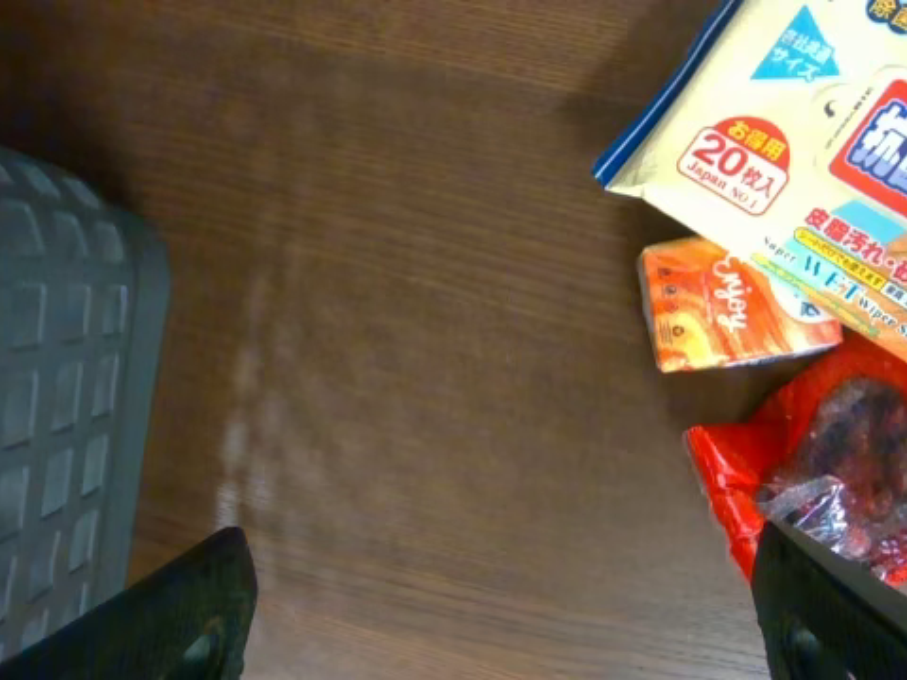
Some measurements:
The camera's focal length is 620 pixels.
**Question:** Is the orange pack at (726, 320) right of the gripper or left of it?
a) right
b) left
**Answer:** a)

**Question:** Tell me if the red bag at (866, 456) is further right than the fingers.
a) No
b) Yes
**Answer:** b)

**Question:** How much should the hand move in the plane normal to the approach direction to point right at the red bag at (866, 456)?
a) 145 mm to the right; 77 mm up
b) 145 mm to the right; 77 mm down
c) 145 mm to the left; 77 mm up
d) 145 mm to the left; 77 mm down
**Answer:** b)

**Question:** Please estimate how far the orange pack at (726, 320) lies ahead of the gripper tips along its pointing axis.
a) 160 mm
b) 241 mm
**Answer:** a)

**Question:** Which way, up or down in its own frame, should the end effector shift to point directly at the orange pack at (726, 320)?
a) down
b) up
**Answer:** a)

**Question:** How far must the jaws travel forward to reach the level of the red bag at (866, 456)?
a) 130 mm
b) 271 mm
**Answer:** a)

